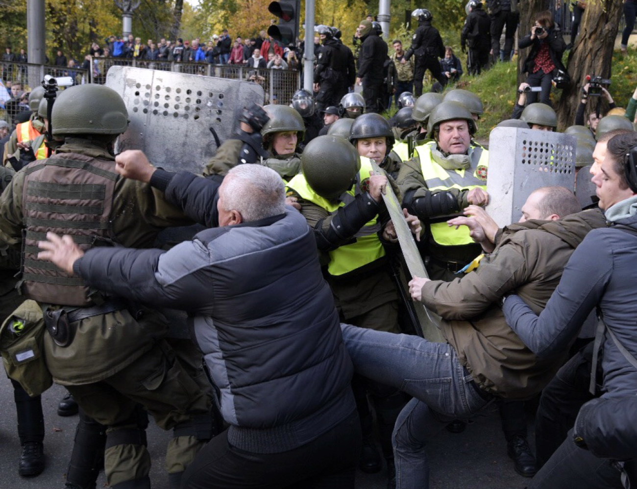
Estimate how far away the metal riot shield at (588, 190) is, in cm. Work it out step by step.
Endpoints: (581, 168), (592, 205)
Real size ≈ 25.2 cm
Size in pixels = √((592 - 581)² + (205 - 168)²) = 39 px
Focal length ≈ 740 px
Distance = focal length · real size / size in pixels = 740 · 25.2 / 39 = 478.2 cm
